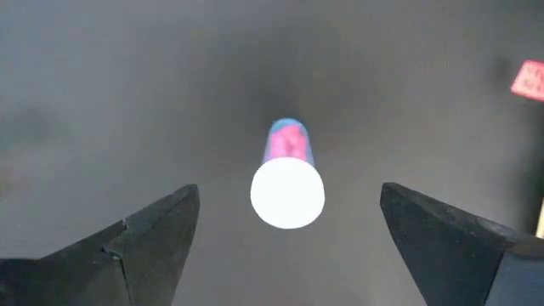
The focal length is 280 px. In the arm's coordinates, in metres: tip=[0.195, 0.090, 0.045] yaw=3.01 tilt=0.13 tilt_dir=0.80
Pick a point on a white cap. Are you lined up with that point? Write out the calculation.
White cap: pixel (287, 191)
Spot straight below the gripper: (297, 198)
Offset right in the image ≈ -0.004 m
Offset up in the image ≈ 0.009 m
Image right, in the arm's axes = (cos(yaw), sin(yaw)) = (cos(3.01), sin(3.01)) = (-0.991, 0.131)
Image up, in the arm's axes = (-sin(yaw), cos(yaw)) = (-0.131, -0.991)
Move = offset right × image right + offset up × image up = -0.004 × (-0.991, 0.131) + 0.009 × (-0.131, -0.991) = (0.003, -0.009) m
Goal = tip + move = (0.195, 0.090) + (0.003, -0.009) = (0.198, 0.081) m
Distance to move = √(0.003² + (-0.009)²) = 0.009 m
Lined up (within 0.02 m)? 0.009 < 0.02, so yes
